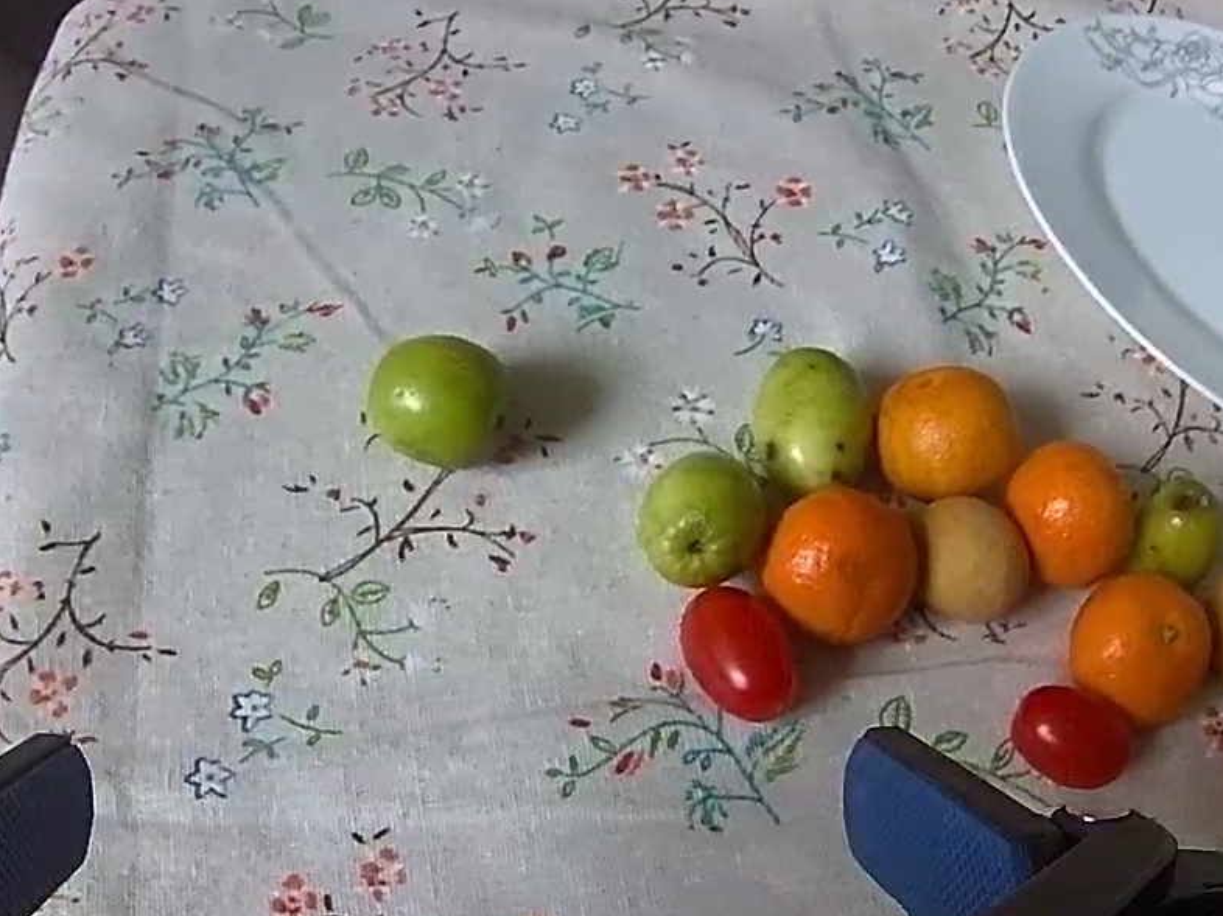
I'm curious how wide the green fruit at (438, 389) is. I need it in cm. The width of the green fruit at (438, 389) is 2.9cm.
How far is the green fruit at (438, 389) from me, looking through this camera? I need it in cm. In this image, the depth of the green fruit at (438, 389) is roughly 24.9cm.
How far do you reckon the green fruit at (438, 389) is from the floral cloth at (420, 789)? I need it in cm. The actual distance between the green fruit at (438, 389) and the floral cloth at (420, 789) is close to 8.4cm.
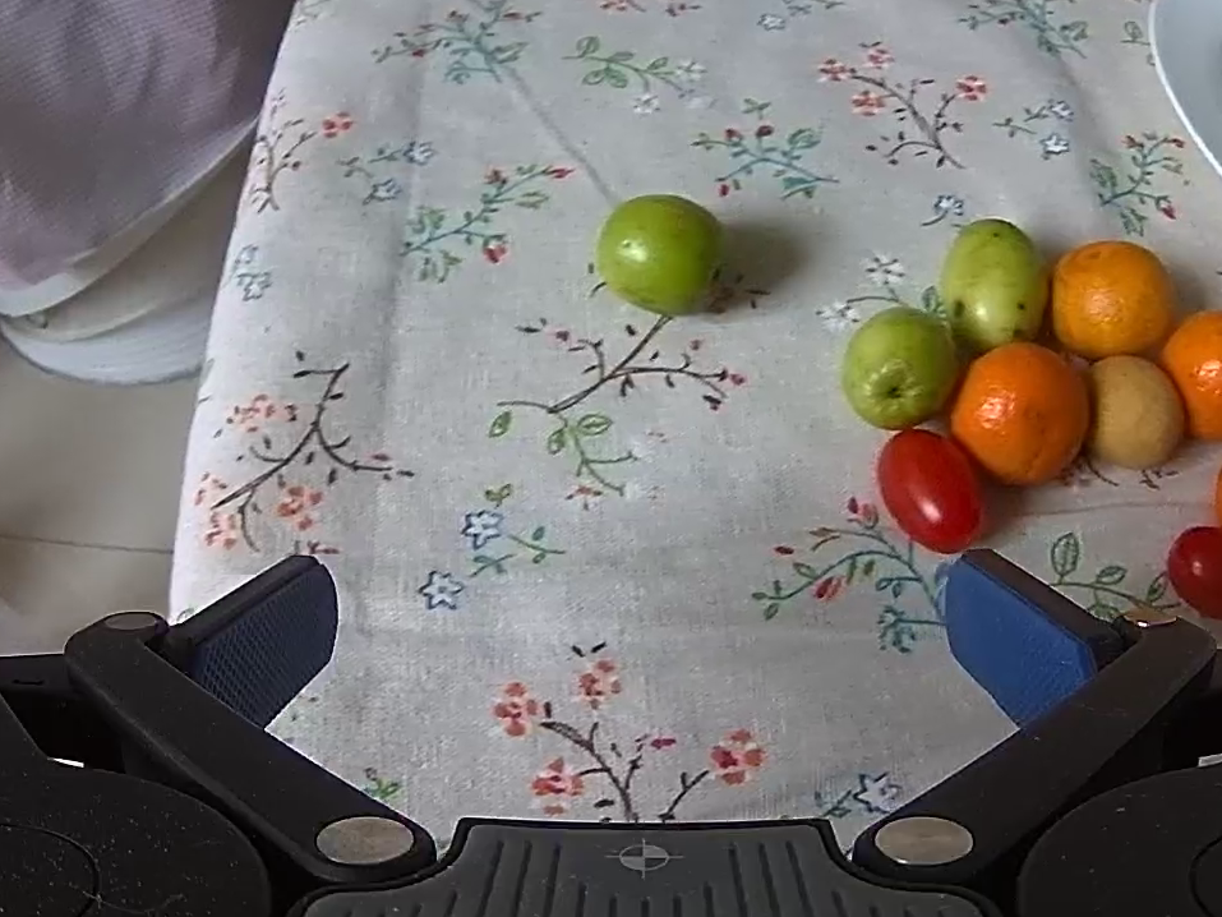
How far is the floral cloth from me, looking through this camera? I need it in cm. In this image, the depth of the floral cloth is roughly 20.6cm.
How far do you reckon the green fruit at (662, 243) is from the floral cloth at (605, 537)? I need it in cm. The actual distance between the green fruit at (662, 243) and the floral cloth at (605, 537) is close to 6.9cm.
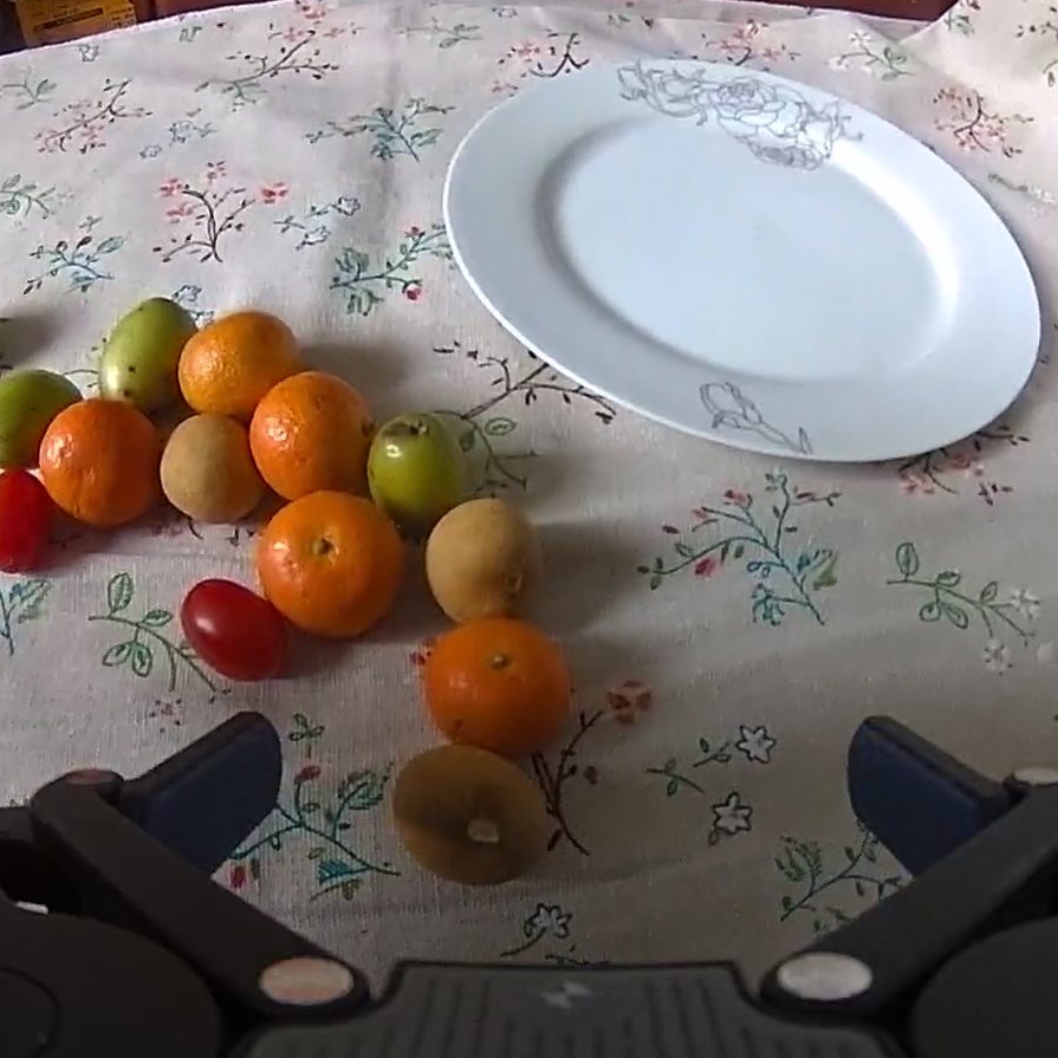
How far is the white plate from me, looking through this camera? I need it in cm. In this image, the depth of the white plate is roughly 27.7cm.
How far do you reckon the white plate at (724, 246) is from the brown kiwi-like fruit at (467, 812)? I need it in cm. The actual distance between the white plate at (724, 246) and the brown kiwi-like fruit at (467, 812) is close to 20.1cm.
